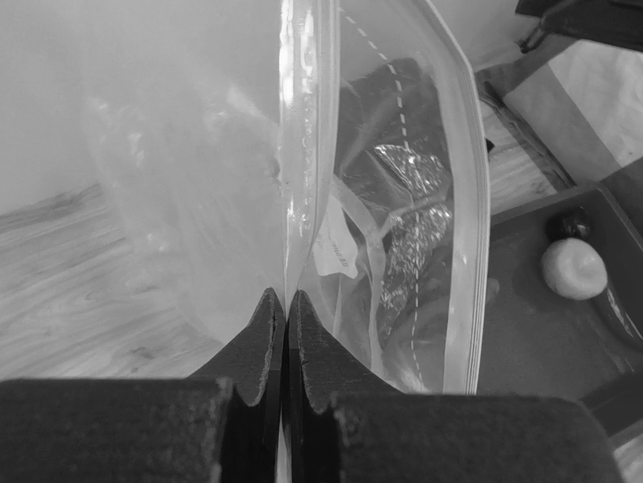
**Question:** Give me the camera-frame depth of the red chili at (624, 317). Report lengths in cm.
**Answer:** 63.5

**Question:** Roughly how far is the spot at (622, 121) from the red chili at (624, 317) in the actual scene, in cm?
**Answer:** 27.2

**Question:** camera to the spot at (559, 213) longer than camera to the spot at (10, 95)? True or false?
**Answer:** true

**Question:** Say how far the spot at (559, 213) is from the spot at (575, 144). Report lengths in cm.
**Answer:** 11.0

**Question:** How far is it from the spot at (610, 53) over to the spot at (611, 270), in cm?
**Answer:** 30.1

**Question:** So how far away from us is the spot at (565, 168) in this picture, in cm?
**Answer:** 71.8

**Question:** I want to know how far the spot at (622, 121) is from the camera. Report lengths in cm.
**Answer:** 62.7

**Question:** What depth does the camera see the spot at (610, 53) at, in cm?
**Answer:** 62.3

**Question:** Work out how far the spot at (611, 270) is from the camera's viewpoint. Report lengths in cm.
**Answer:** 65.2

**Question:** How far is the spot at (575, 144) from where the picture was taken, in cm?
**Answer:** 68.2

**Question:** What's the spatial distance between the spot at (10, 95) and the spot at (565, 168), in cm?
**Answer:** 75.8

